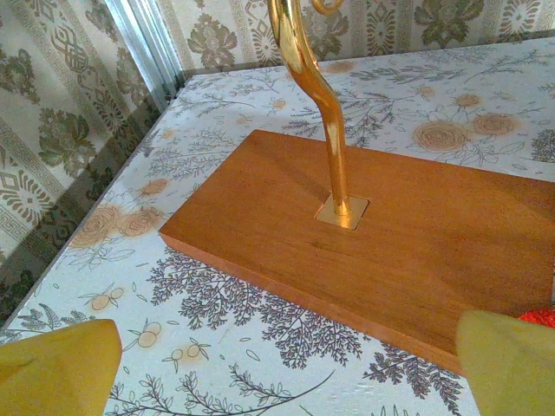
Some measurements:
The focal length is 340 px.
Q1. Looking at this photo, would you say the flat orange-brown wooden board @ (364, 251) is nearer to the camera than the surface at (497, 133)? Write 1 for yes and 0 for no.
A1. 1

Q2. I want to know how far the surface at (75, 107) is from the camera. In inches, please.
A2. about 13.8 in

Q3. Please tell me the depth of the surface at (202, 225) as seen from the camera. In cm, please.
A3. about 22.1 cm

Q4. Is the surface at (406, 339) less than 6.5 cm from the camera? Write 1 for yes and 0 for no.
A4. 0

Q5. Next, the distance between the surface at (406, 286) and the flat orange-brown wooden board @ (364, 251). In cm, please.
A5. about 2.8 cm

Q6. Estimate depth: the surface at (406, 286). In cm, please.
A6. about 16.4 cm

